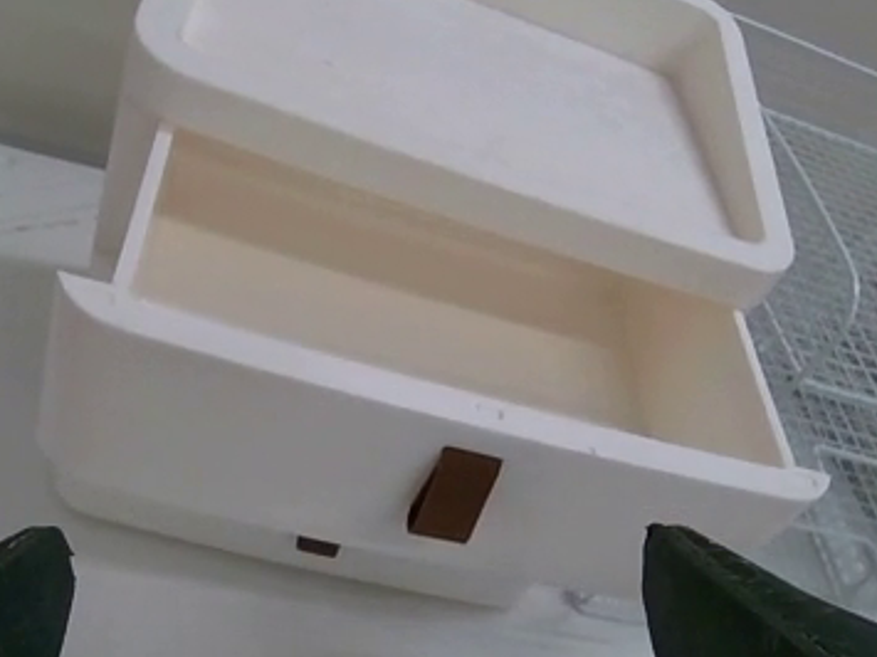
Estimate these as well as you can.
Relative to the gripper, the open cream drawer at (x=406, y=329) is on the right.
